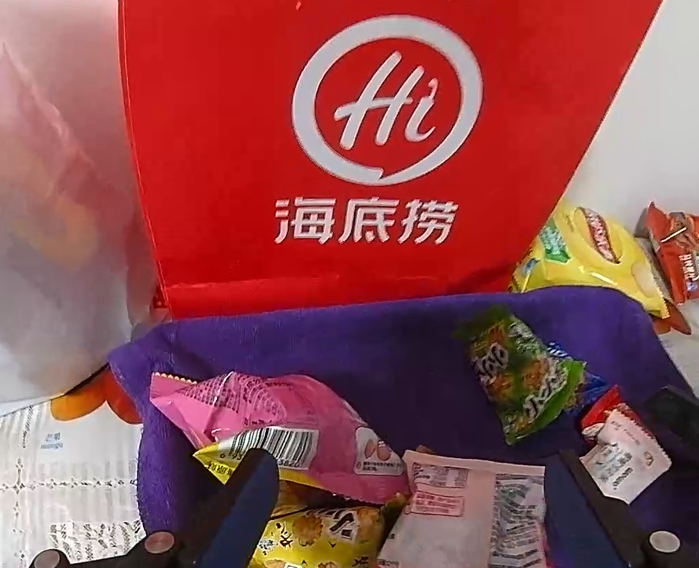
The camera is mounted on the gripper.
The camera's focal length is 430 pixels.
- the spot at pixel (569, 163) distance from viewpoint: 20.7 centimeters.
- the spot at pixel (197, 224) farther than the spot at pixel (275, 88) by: 4.1 centimeters.
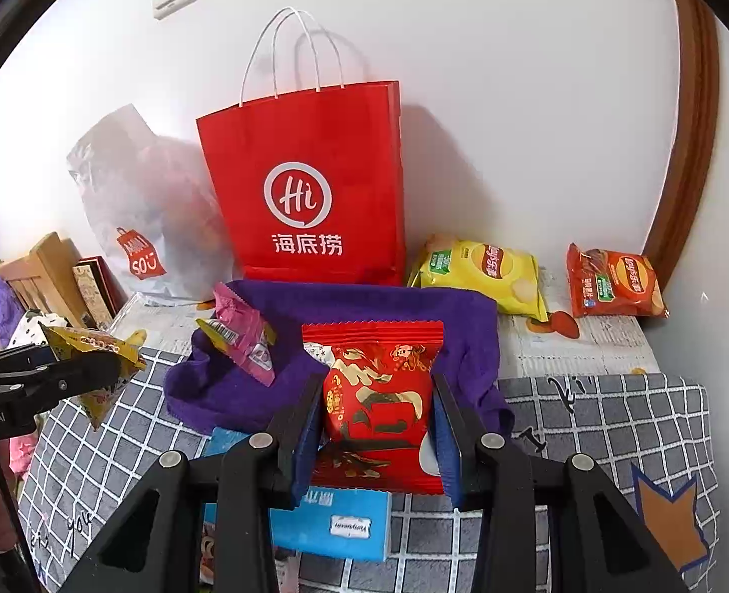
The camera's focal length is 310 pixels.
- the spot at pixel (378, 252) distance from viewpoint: 35.9 centimeters.
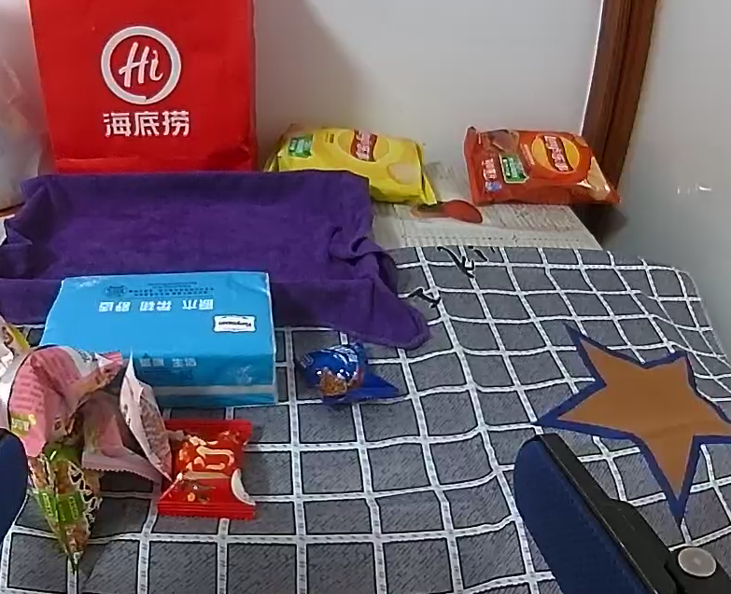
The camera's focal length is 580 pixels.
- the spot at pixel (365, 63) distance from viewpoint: 66.0 centimeters.
